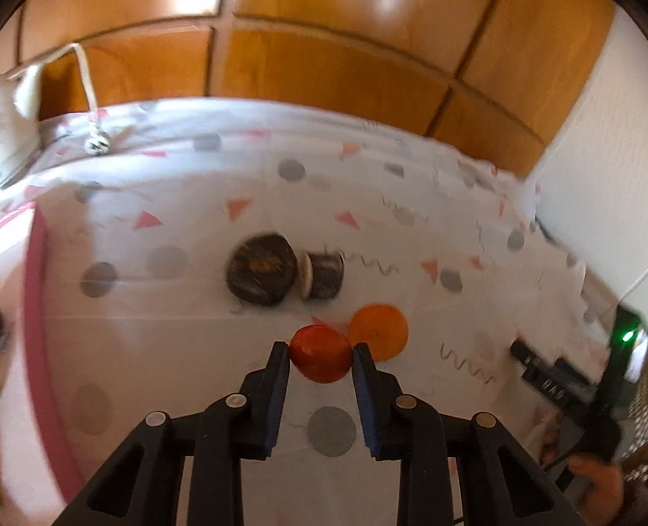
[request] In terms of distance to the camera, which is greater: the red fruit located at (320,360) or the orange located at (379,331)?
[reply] The orange.
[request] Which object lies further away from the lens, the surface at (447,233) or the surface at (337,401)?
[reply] The surface at (447,233).
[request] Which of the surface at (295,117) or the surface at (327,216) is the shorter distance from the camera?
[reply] The surface at (327,216).
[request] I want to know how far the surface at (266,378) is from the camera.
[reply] 8.5 cm.
